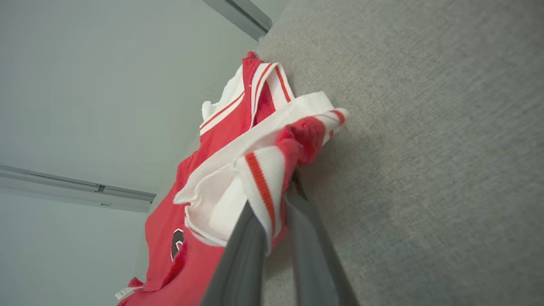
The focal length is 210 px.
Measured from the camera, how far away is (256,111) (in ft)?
0.701

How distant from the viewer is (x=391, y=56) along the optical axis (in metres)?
0.135

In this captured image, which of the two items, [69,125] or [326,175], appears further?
[69,125]

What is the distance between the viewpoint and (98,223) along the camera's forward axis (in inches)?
34.79

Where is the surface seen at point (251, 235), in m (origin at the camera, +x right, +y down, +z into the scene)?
(-0.006, 0.027, 0.066)

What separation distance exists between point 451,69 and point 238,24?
651 mm

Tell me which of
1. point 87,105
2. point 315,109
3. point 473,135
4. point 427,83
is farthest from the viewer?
point 87,105

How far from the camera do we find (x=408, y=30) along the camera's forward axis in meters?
0.131

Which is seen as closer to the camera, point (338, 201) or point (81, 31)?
point (338, 201)

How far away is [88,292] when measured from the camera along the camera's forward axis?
747mm

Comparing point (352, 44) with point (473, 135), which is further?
point (352, 44)

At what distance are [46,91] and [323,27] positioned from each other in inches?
35.01

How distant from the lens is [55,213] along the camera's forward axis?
0.805 meters

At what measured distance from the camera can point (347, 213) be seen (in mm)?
129

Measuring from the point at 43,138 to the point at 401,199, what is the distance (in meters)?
1.128

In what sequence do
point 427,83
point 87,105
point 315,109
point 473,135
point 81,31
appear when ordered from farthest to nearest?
point 87,105, point 81,31, point 315,109, point 427,83, point 473,135

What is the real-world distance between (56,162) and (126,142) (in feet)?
1.024

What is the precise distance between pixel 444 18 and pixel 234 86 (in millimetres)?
239

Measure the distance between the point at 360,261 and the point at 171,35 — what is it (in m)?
0.729

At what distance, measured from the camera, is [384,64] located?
0.137 m

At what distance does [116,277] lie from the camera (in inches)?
32.28

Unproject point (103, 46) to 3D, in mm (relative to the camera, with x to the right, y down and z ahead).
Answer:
(-485, -309, 590)

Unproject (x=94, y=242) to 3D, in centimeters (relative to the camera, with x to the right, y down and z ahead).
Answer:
(-72.7, 37.4, 84.2)
